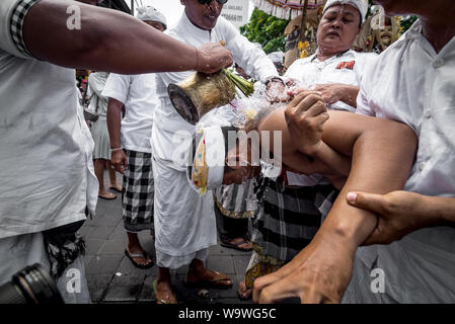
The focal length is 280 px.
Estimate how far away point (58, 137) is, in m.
0.853
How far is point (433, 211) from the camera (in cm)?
63.9
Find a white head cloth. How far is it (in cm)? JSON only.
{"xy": [215, 156], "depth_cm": 95.5}
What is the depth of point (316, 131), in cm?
73.9
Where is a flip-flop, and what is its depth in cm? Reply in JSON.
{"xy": [213, 282], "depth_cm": 162.9}
